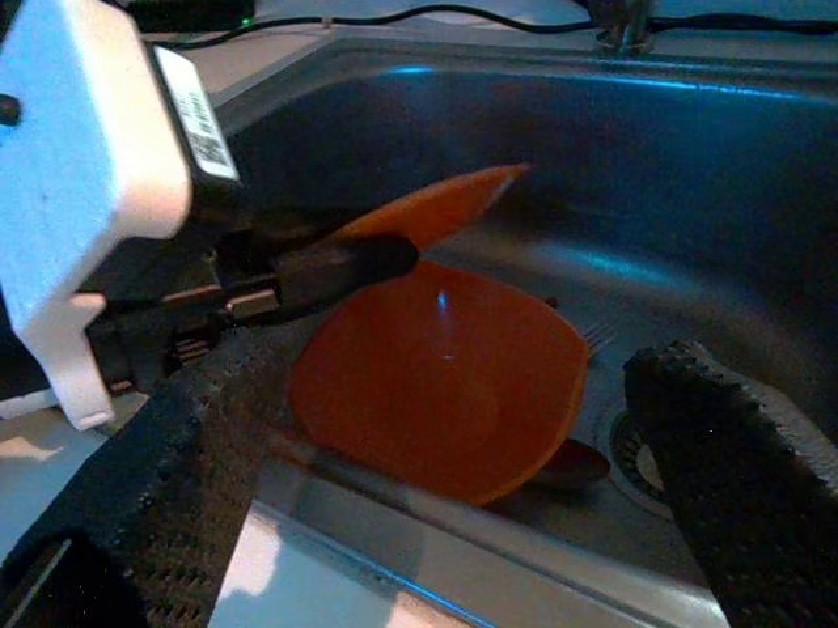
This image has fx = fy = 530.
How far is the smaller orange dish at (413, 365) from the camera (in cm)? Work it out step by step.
True span ≈ 18.6 cm
Edges: (323, 328), (568, 429)
Span in the image = √((568 - 323)² + (429 - 328)²) = 265 px
Depth = focal length × true span / span in the image = 530 × 18.6 / 265 = 37.2 cm
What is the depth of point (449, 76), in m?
0.440
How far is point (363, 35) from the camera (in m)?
0.516
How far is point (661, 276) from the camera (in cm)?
45.1
